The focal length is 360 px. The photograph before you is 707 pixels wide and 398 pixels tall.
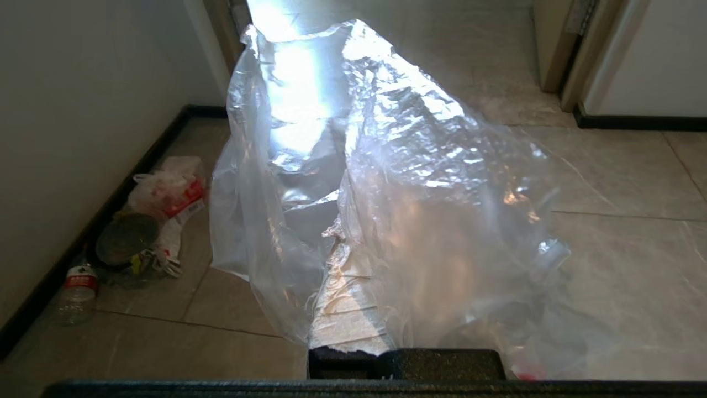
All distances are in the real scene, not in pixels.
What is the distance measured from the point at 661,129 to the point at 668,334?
0.709 metres

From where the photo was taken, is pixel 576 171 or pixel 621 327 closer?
pixel 621 327

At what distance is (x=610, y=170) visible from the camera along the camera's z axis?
1.002 meters

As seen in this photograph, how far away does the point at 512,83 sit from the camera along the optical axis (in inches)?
53.06

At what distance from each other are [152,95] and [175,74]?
13.6 centimetres

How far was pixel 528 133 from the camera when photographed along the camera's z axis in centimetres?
113.7

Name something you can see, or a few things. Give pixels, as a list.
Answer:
- trash bag (397, 182)

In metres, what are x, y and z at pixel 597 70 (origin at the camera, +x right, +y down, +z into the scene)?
(0.716, -0.382, 1.039)

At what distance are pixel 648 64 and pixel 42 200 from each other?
160.4cm

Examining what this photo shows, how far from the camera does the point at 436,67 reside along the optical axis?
4.849ft

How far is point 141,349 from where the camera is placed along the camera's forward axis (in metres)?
0.764

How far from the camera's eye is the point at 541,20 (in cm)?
147.7

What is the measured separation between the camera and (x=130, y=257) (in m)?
0.836

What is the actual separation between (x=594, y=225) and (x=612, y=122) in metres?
0.434

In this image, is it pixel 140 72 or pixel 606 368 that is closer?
pixel 606 368

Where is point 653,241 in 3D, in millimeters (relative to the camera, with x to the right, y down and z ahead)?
(711, 99, 836)

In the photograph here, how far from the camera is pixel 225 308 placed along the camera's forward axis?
81.2 cm

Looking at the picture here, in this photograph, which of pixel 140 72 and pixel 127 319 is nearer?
pixel 127 319
